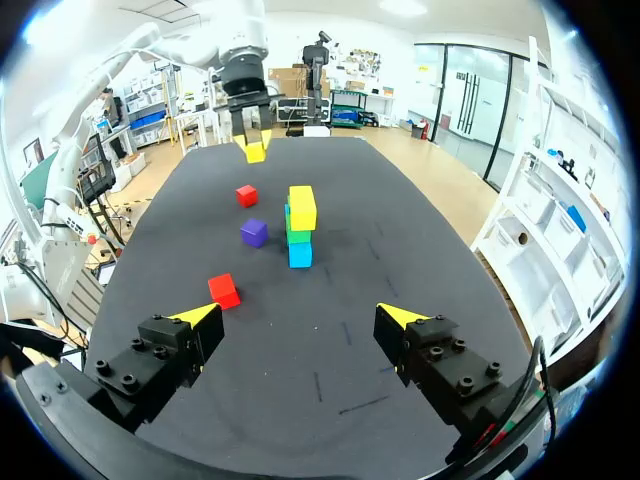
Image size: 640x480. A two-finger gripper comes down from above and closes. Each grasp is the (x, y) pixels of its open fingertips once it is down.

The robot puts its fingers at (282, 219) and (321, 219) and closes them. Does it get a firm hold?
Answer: Yes

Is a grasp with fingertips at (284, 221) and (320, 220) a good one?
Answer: Yes

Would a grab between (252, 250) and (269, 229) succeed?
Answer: Yes

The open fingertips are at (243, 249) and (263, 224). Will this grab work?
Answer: Yes

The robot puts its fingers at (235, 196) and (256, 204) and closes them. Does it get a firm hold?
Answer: Yes

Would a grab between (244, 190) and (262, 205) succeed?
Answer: Yes

